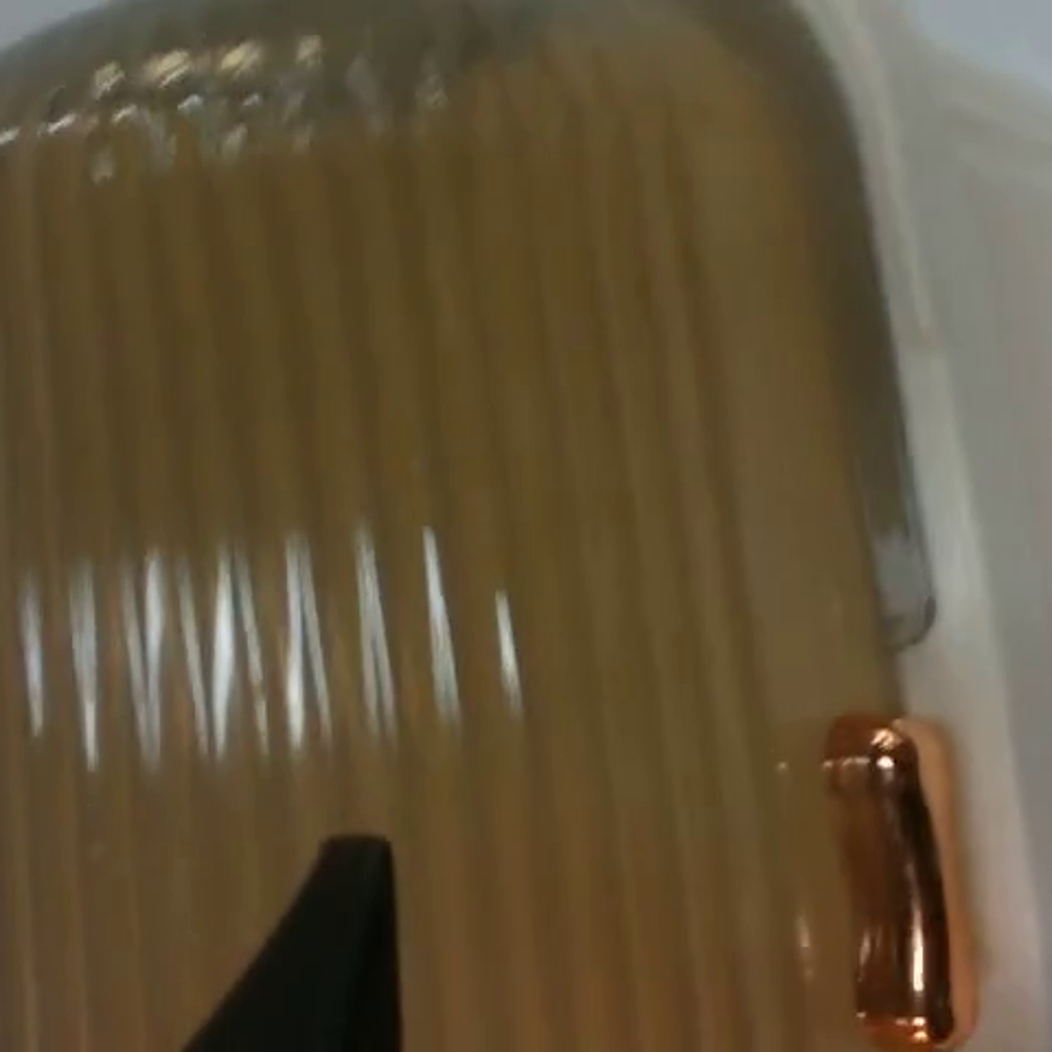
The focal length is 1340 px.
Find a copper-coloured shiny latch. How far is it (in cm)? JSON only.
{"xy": [888, 772], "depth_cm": 18.1}
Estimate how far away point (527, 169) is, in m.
0.203
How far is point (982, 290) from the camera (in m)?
0.239
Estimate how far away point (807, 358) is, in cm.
19.8
